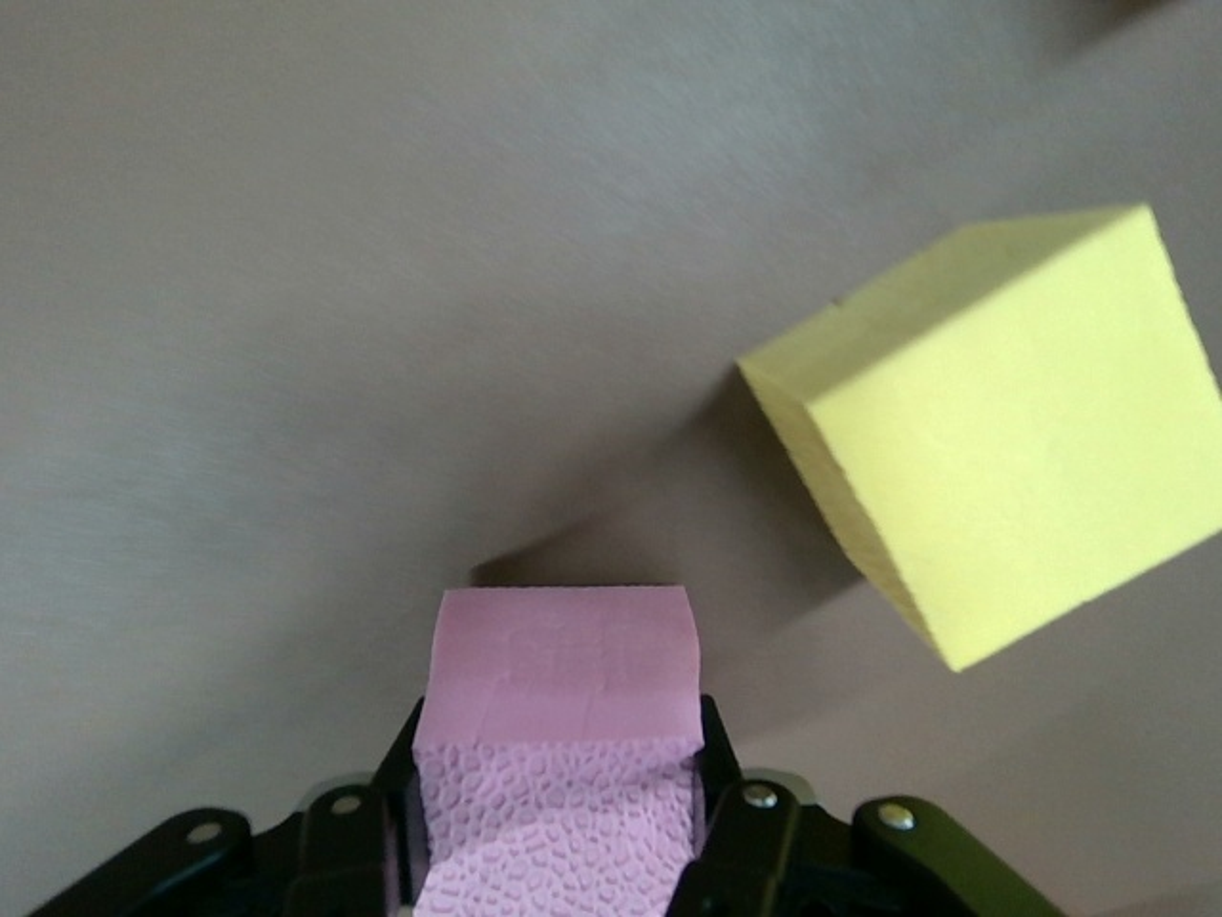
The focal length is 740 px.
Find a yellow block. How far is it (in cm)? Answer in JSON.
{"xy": [999, 419], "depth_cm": 12.4}
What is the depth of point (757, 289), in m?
0.176
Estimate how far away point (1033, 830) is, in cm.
21.8
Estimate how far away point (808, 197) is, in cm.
17.1
